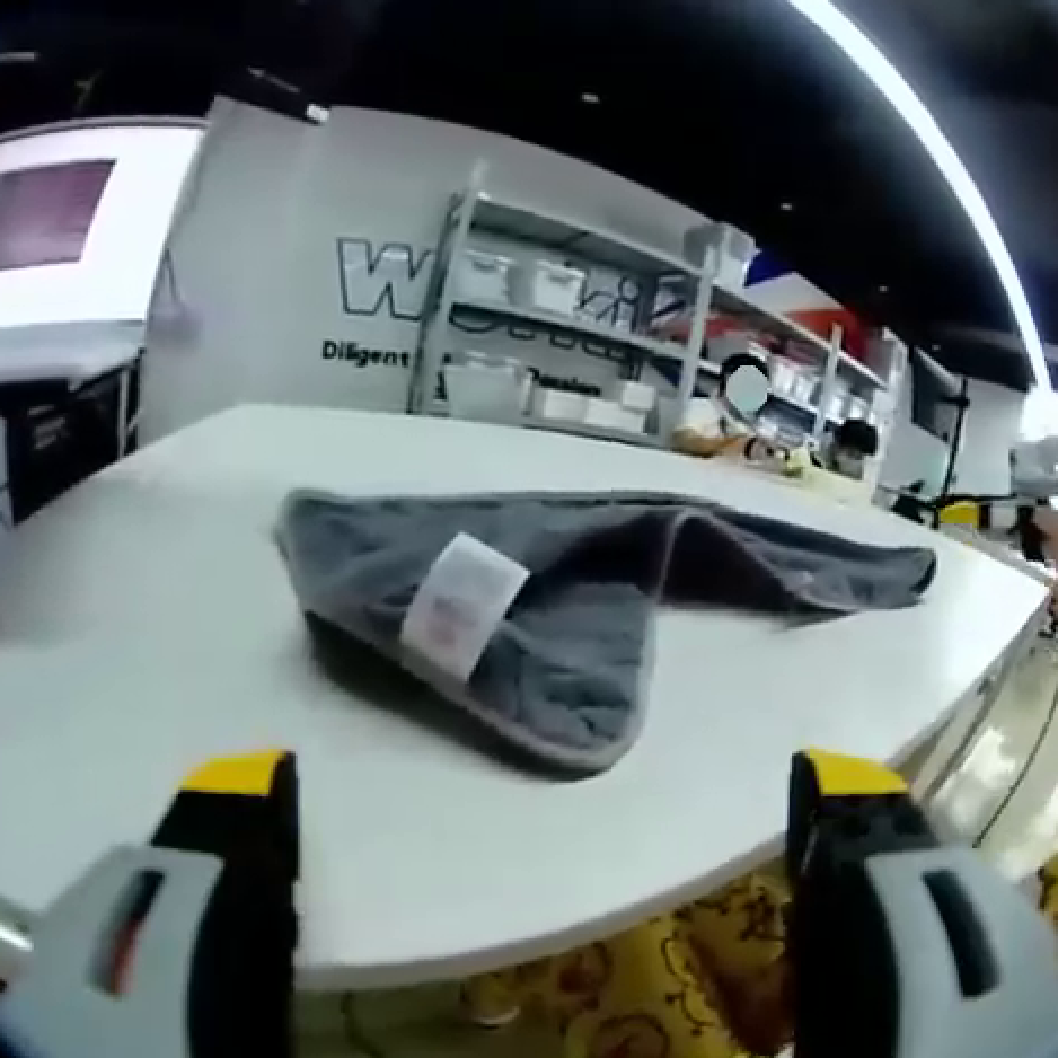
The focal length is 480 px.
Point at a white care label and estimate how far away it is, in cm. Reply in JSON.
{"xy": [468, 592], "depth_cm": 16.0}
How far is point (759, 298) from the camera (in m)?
3.614
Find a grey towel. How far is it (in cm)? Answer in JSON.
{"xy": [558, 682], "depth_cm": 17.8}
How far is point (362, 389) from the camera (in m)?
2.493
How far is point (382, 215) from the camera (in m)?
2.121
